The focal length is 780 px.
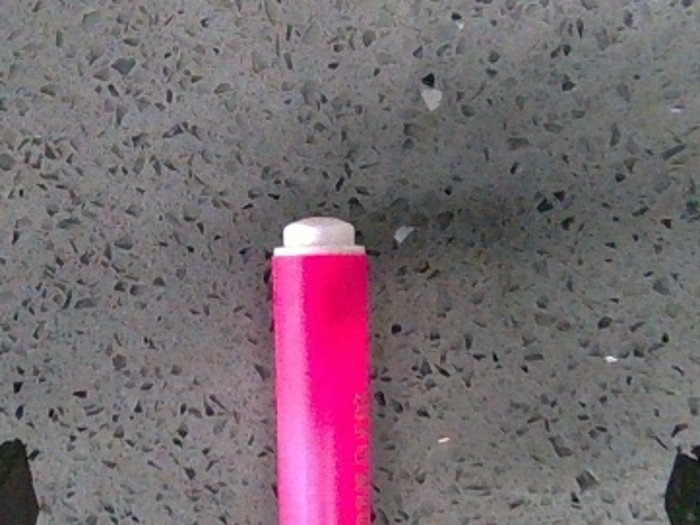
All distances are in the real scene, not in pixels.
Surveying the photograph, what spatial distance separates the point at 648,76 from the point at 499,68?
2.4 centimetres

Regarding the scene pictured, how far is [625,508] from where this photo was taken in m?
0.133

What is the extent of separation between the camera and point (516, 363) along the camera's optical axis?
0.134 metres

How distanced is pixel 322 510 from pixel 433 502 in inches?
0.84

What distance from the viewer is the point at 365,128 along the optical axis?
0.440 ft

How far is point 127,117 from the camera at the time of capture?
0.443 feet

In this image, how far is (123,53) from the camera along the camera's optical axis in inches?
5.32

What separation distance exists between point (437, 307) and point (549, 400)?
25 mm

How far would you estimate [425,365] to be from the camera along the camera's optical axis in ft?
0.438

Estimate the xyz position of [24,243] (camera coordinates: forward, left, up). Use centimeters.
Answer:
(13.5, 5.9, 0.4)

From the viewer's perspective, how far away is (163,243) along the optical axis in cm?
13.5

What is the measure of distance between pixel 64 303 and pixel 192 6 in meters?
0.057

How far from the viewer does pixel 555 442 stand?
0.437 ft

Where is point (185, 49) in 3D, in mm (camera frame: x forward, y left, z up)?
(135, 29, 37)

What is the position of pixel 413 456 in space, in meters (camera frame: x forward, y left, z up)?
(0.133, -0.011, -0.033)

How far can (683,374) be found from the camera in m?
0.133

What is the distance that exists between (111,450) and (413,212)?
6.8cm
